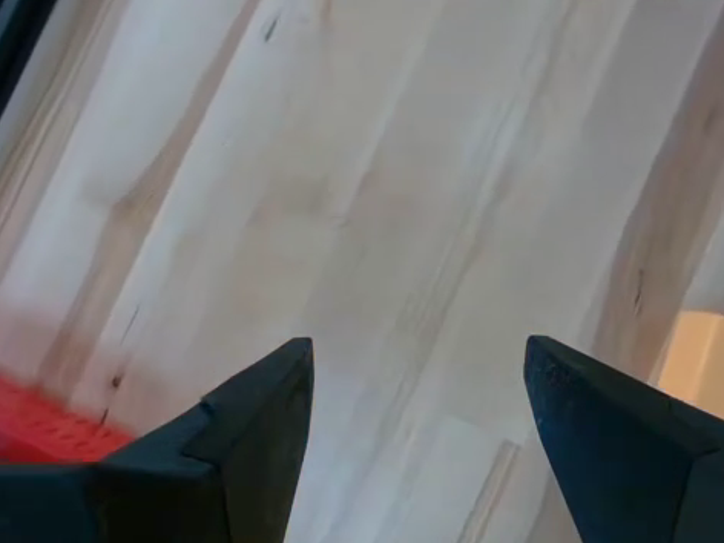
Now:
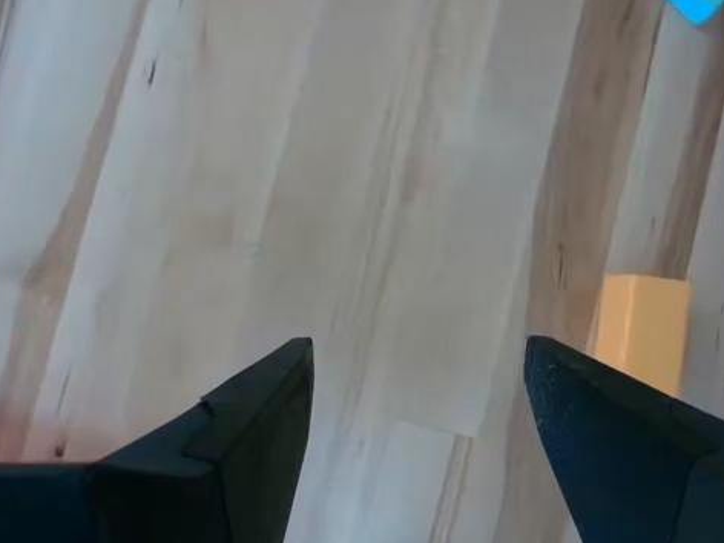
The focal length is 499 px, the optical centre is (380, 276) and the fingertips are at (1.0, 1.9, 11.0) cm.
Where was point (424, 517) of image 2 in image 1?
[457, 516]
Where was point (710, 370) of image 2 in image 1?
out of view
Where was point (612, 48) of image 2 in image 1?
out of view
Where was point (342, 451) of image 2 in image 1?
[391, 434]
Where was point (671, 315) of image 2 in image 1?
out of view
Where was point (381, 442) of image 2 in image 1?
[428, 436]
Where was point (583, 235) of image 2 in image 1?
[666, 266]
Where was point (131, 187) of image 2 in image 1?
[231, 139]
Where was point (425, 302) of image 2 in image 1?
[498, 304]
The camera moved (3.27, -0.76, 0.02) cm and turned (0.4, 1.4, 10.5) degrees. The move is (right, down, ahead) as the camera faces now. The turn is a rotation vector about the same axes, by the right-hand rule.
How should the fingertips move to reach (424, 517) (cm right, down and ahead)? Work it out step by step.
Match in image 1: (457, 516)
Lens distortion: small
Without the rotation = (457, 516) rotated by (-0.4, -1.4, -10.5) degrees = (487, 502)
Shift in x = 487 - 424 = 63 px
Pixels from centre = 487 - 380 = 107 px
Depth = (focal length * move right - pixels from centre * move ahead) / shift = (499 * 3.27 - 107 * 0.02) / 63 = (1631.73 - 2.14) / 63 = 1629.59 / 63 = 25.9 cm
Right of the camera = (x - centre x) * depth / focal length = (424 - 380) * 25.9 / 499 = 2.3 cm
Down from the camera = (y - centre y) * depth / focal length = (517 - 276) * 25.9 / 499 = 12.5 cm
Offset = (right, down, depth) - fingertips = (2.3, 12.5, 25.9) - (1.0, 1.9, 11.0) = (1.3, 10.6, 14.9) cm
Would the fingertips close on that exact spot? no
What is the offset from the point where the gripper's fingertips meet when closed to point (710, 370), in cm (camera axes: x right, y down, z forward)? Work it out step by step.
Match in image 1: out of view, so can't triangulate
Depth by eye ≈ 26.0 cm
Right of the camera ≈ 17.4 cm
Down from the camera ≈ 5.0 cm
Offset = (right, down, depth) - fingertips = (17.4, 5.0, 26.0) - (1.0, 1.9, 11.0) = (16.4, 3.1, 15.0) cm
Would the fingertips close on that exact spot? no
